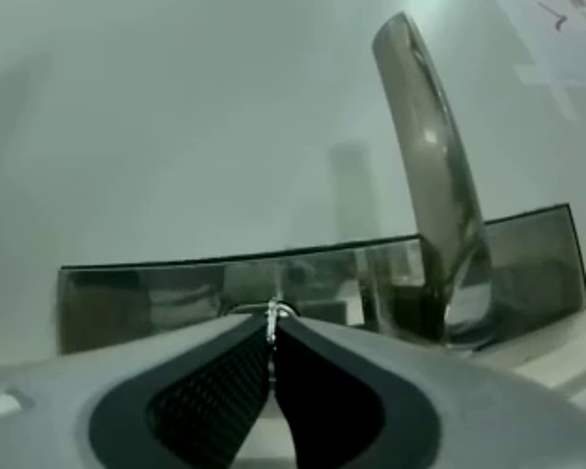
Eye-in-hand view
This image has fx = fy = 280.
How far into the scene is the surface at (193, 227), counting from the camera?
5.9in from the camera.
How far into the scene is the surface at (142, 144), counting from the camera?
6.3in from the camera.
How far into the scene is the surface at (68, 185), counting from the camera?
6.1in from the camera.
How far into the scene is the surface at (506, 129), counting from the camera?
6.1in from the camera.
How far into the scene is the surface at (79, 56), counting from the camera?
6.9in from the camera.
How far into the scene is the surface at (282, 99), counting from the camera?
6.4in from the camera.
